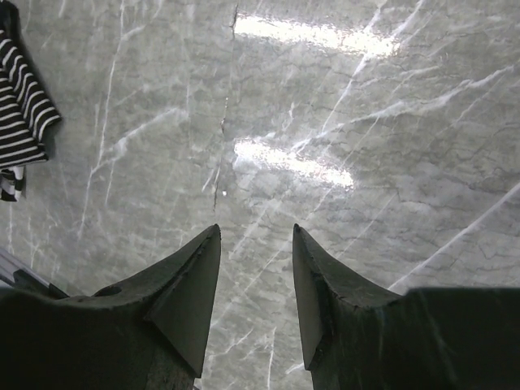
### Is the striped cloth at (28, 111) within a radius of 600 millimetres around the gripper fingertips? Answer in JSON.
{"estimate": true}

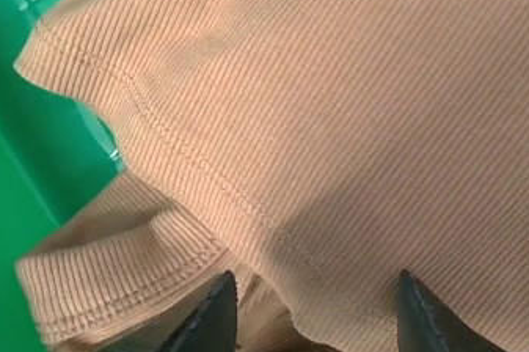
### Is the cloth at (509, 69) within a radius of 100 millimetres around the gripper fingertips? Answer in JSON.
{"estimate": true}

